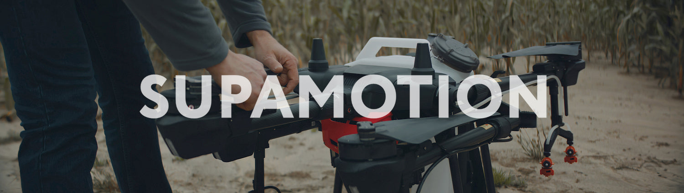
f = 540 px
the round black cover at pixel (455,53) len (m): 0.18
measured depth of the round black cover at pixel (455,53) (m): 1.83
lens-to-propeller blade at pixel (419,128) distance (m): 1.38
